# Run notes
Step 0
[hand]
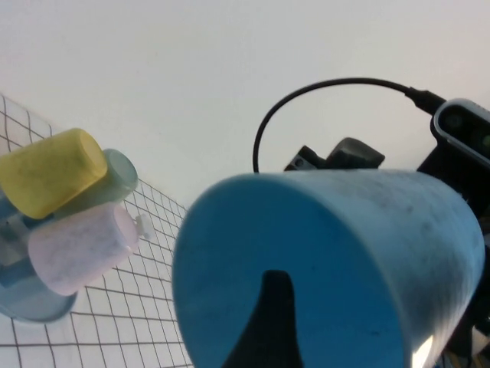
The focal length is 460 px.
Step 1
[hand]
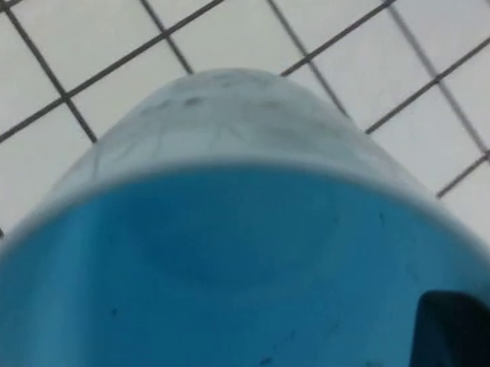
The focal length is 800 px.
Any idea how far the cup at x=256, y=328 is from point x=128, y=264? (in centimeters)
About 3.2 centimeters.
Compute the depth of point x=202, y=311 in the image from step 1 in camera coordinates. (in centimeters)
About 18.1 centimeters.
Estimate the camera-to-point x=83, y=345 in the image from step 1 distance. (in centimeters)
About 15.9 centimeters.
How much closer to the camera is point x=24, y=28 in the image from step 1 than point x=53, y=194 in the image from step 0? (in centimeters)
14.1 centimeters.
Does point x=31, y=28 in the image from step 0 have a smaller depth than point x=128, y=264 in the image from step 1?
Nope.
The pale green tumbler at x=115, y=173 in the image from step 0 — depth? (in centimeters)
About 47.0 centimeters.
